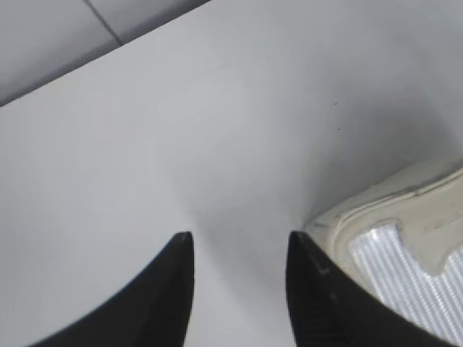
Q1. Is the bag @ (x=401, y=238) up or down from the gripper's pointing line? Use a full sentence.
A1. In the gripper's frame, the vertical direction toward the bag @ (x=401, y=238) is down.

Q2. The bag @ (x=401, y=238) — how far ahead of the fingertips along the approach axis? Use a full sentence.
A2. To be level with the bag @ (x=401, y=238), the gripper must still advance 123 mm.

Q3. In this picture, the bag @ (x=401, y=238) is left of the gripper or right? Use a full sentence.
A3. With the gripper as reference, the bag @ (x=401, y=238) sits to the right.

